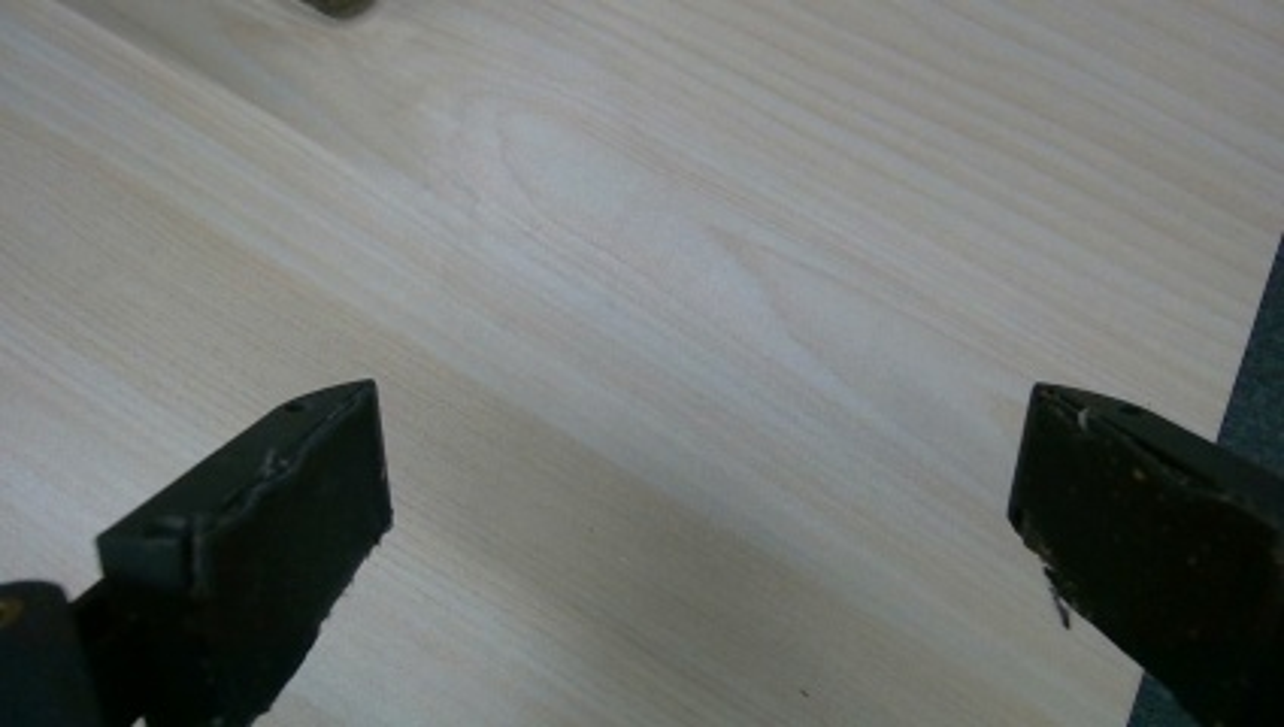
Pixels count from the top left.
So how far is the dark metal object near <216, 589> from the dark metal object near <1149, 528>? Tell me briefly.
Somewhere around 4.4 inches.
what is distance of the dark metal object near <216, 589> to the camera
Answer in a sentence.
It's about 2.8 inches away.
